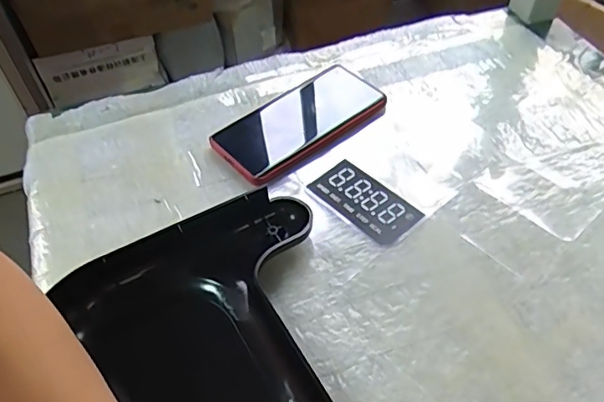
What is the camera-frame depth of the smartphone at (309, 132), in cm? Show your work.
Edge pixels: (229, 163), (368, 82)
Real size parallel to the image plane ~ 15.7 cm
Apparent size = sqrt((368 - 229)**2 + (163 - 82)**2) = 161 px
Focal length ~ 530 px
Distance from the camera = focal length * real size / apparent size = 530 * 15.7 / 161 = 51.7 cm
